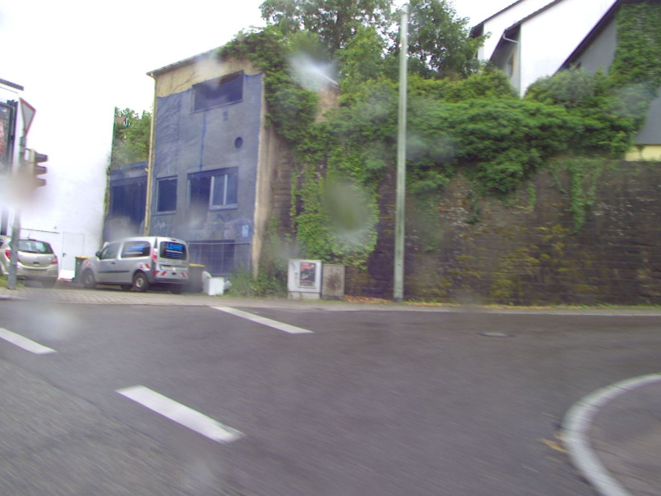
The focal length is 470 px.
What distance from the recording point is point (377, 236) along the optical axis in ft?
58.3

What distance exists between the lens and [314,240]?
1791 cm

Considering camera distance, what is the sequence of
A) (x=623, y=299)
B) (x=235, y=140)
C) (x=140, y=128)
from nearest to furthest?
1. (x=623, y=299)
2. (x=235, y=140)
3. (x=140, y=128)

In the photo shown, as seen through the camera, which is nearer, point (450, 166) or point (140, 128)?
point (450, 166)

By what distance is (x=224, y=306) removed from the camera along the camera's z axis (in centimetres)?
1129

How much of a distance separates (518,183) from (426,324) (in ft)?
31.1

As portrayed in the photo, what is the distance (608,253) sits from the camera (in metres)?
17.1

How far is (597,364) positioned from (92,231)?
2181cm

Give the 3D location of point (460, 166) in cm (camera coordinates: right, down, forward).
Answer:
(492, -298, 1842)

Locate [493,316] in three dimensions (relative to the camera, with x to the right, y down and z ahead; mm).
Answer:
(4387, 1793, 13088)

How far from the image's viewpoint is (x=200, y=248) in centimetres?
1946

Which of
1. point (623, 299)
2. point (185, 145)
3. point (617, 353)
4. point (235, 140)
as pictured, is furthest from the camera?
point (185, 145)

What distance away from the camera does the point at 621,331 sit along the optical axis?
33.1 ft

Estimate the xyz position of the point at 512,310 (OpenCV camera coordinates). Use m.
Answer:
(5.92, 1.95, 15.84)

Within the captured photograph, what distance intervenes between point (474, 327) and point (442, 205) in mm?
8322

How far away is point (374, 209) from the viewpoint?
59.5ft

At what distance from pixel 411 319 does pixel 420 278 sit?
5.68 meters

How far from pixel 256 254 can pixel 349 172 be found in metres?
4.69

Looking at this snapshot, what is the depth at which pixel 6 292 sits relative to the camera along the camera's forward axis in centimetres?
916

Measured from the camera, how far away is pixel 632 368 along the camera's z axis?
22.4ft

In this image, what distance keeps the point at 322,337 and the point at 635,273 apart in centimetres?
1373

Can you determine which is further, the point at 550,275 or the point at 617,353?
the point at 550,275

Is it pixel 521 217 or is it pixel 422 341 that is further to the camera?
pixel 521 217
